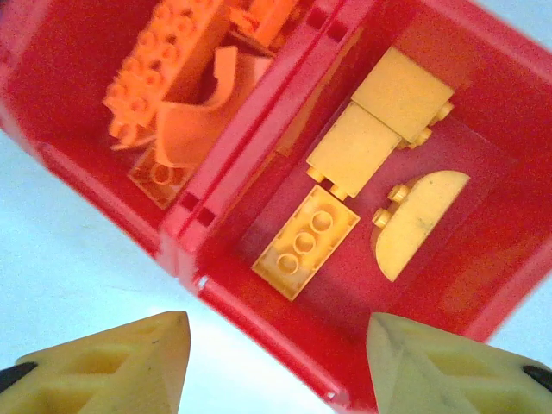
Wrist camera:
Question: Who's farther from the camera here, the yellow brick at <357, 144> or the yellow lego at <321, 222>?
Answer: The yellow lego.

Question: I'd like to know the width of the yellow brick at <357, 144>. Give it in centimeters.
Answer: 3cm.

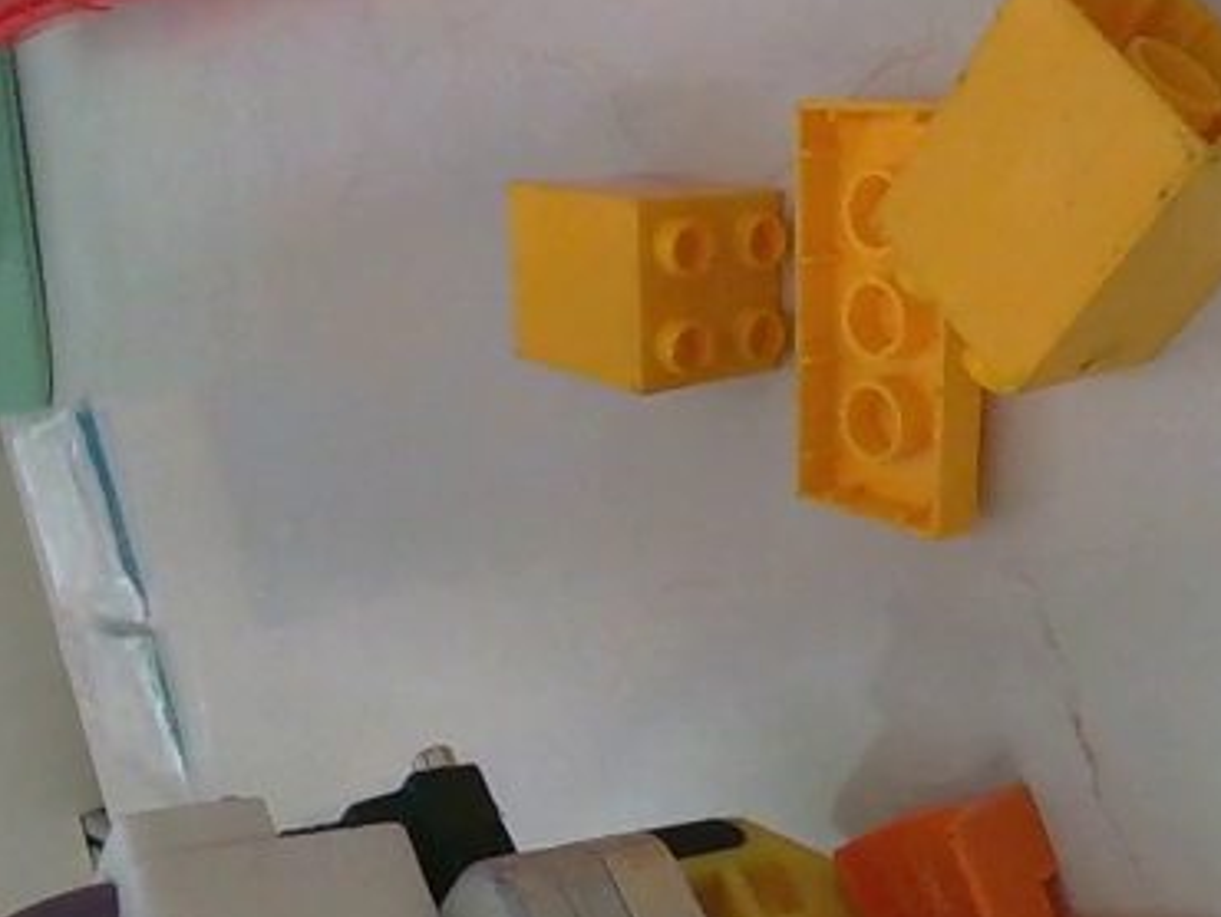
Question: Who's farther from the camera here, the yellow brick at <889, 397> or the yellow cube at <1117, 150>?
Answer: The yellow brick.

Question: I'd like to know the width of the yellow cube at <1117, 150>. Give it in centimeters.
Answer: 5cm.

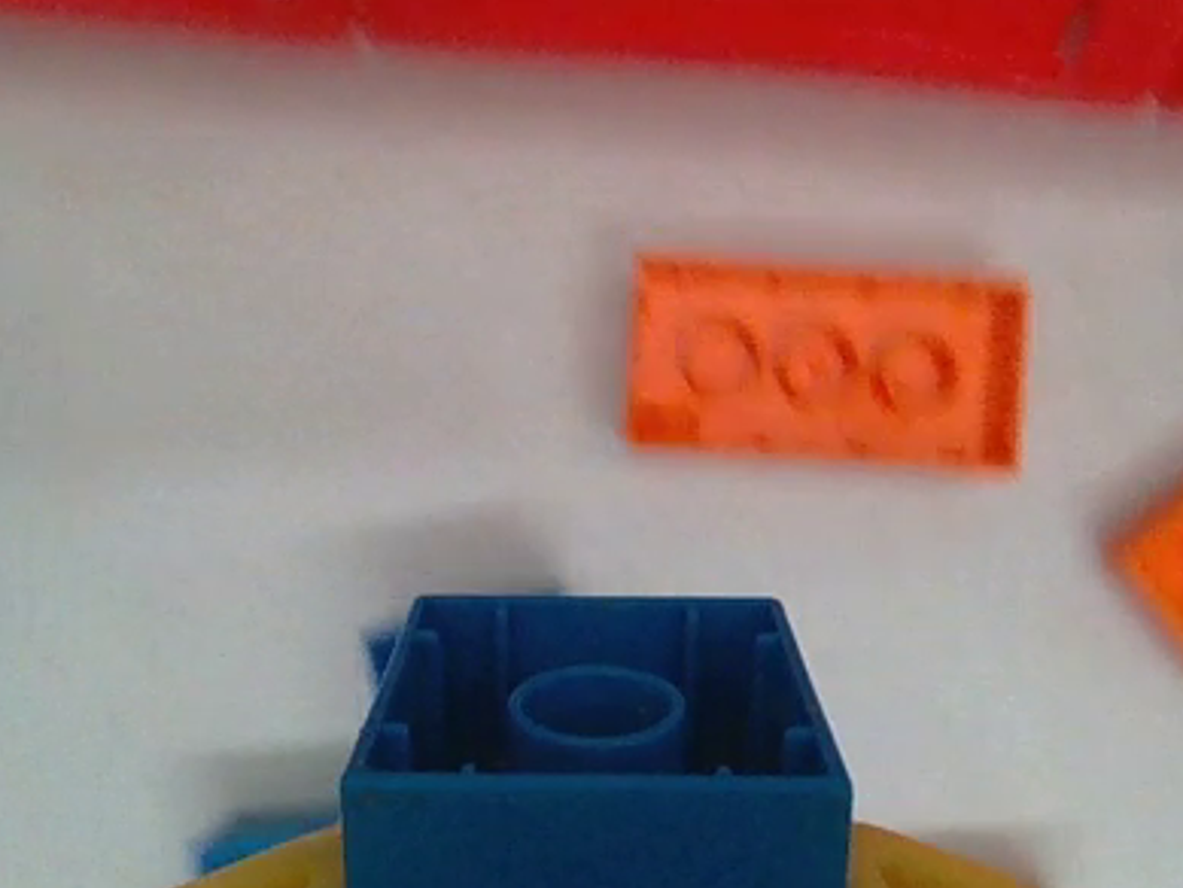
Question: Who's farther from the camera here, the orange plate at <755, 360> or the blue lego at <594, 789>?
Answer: The orange plate.

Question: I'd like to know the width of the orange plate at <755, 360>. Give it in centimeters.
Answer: 3cm.

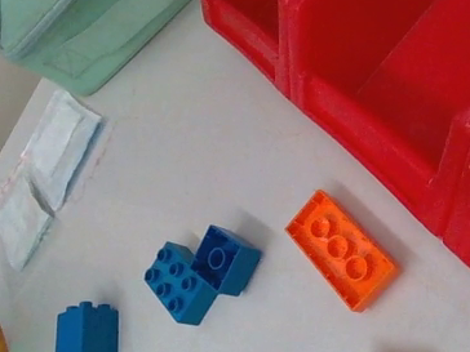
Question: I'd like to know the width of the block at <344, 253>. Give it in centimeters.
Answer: 3cm.

